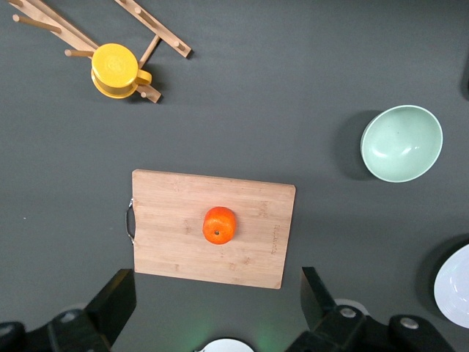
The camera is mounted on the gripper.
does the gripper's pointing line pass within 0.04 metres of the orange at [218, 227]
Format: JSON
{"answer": false}

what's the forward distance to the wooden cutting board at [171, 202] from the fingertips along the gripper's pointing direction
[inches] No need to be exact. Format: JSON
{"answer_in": 17}

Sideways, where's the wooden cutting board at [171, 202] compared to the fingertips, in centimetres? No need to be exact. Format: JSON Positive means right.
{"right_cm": -12}

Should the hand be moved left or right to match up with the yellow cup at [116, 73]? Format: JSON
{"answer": "left"}

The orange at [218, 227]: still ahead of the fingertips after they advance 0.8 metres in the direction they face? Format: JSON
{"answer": false}

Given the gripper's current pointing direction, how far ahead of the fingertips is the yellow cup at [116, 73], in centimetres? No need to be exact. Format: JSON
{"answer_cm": 29}

